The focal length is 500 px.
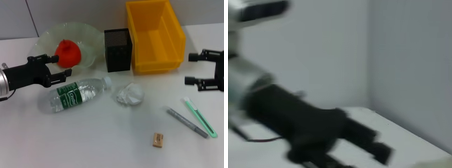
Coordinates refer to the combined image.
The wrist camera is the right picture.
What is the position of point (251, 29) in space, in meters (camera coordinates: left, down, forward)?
(0.160, -0.099, 0.910)

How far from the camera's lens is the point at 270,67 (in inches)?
37.26

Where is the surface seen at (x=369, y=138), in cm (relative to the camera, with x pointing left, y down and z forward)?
(-3.2, 6.0, 55.8)

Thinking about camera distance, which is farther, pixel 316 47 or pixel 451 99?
pixel 316 47

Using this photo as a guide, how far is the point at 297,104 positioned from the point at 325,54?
0.45 meters

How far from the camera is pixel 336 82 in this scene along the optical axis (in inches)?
39.88

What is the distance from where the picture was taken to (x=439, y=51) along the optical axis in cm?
78.7

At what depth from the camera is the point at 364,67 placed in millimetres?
1030

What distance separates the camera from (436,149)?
0.81 m

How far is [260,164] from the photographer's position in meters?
0.77

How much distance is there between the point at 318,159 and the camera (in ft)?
1.72

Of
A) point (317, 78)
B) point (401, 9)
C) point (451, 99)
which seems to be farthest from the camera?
point (317, 78)

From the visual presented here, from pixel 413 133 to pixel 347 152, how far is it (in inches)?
5.84

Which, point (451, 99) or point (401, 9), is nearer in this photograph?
point (451, 99)

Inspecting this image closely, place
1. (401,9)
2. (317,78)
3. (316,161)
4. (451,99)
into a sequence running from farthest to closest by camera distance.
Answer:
(317,78)
(401,9)
(451,99)
(316,161)

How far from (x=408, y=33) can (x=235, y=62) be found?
400mm

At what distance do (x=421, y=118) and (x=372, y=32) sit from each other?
8.84 inches

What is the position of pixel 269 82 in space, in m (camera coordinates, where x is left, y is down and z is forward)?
(0.079, -0.001, 0.563)

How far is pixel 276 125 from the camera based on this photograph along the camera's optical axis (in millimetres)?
539

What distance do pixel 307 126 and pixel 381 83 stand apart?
47.6 cm

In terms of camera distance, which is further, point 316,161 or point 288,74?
point 288,74

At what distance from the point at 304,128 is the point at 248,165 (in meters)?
0.27

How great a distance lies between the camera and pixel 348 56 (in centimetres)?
100.8
